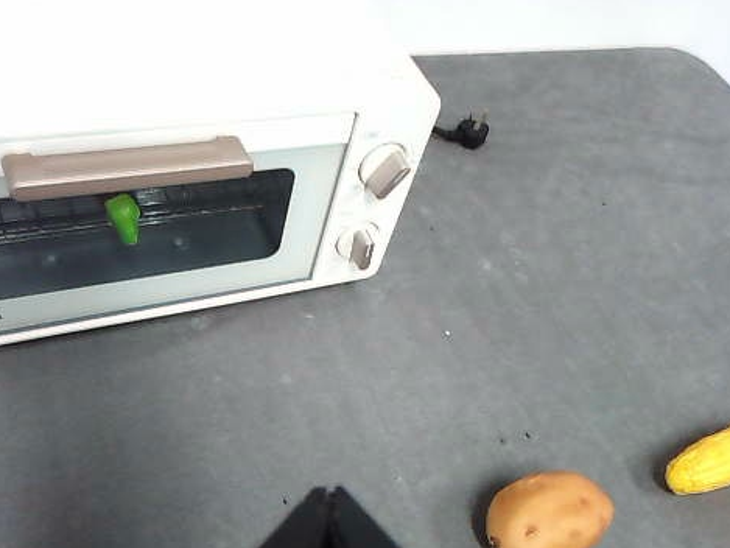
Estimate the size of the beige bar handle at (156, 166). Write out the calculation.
Actual span ≈ 13.3 cm
Endpoints: (4, 178), (249, 159)
Span in the image = √((249 - 4)² + (178 - 159)²) = 246 px
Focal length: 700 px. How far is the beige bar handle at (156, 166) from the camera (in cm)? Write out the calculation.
Distance = focal length · actual span / span in the image = 700 · 13.3 / 246 = 37.8 cm
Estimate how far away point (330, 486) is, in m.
0.521
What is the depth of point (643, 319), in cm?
69.7
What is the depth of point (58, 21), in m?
0.437
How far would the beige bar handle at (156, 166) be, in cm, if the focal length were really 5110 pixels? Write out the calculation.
Distance = focal length · actual span / span in the image = 5110 · 13.3 / 246 = 276.3 cm
